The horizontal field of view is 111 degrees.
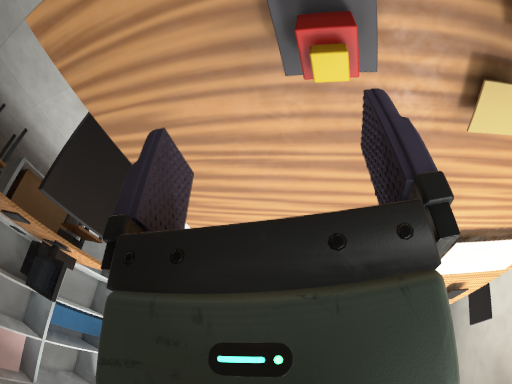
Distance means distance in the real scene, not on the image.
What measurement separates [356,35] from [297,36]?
0.186ft

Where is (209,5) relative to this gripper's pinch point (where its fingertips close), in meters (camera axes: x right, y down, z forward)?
(-0.073, -0.242, 0.184)

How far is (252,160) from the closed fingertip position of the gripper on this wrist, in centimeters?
47.5

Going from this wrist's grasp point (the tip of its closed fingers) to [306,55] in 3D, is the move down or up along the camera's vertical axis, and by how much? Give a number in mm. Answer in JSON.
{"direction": "up", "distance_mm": 108}

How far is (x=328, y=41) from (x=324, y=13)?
4.7cm

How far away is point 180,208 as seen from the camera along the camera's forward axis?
12.9 centimetres

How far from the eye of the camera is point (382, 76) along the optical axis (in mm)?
360

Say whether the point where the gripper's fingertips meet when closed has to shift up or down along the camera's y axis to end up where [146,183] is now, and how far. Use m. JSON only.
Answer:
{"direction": "down", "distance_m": 0.025}

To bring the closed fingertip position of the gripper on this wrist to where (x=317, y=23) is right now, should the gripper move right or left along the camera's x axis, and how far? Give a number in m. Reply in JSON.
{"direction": "right", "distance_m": 0.054}

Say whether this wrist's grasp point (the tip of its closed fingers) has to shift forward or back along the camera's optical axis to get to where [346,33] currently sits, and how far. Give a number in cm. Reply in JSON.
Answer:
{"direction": "forward", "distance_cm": 7.8}

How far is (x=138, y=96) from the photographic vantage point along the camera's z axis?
0.482m

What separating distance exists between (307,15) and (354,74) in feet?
0.267

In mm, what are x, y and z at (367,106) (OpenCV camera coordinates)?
(48, -37, 103)

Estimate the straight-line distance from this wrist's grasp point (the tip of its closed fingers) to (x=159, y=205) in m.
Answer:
0.061

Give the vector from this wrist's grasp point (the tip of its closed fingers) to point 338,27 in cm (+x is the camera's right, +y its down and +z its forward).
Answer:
(7.1, -12.4, 7.5)

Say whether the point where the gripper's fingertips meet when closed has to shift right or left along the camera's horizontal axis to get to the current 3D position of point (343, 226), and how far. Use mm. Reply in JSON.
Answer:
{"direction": "right", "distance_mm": 16}

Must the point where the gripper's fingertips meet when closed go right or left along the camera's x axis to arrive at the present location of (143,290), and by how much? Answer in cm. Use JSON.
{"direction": "left", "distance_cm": 3.7}

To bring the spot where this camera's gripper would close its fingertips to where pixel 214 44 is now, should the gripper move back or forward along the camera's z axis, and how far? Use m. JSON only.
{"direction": "forward", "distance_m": 0.241}

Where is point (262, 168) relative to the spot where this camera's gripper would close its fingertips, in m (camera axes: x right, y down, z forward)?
(0.010, -0.027, 0.491)

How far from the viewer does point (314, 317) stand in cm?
5.2
